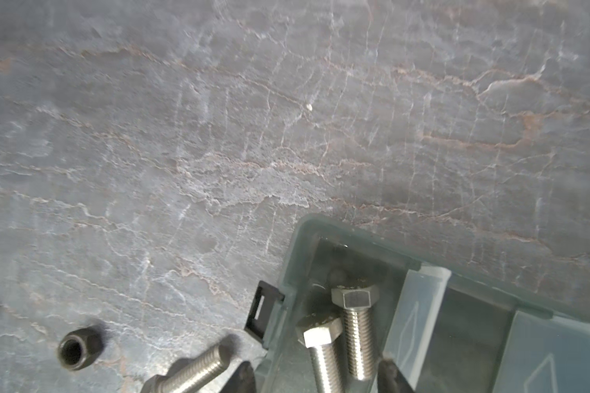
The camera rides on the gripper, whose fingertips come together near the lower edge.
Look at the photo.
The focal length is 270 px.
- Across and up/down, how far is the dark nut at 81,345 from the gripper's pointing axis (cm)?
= left by 14.3 and down by 4.6
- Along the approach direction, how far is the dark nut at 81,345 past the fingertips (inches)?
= 2.1
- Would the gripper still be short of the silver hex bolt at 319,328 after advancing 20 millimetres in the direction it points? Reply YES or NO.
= YES
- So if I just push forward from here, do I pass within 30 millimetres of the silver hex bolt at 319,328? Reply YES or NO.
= YES
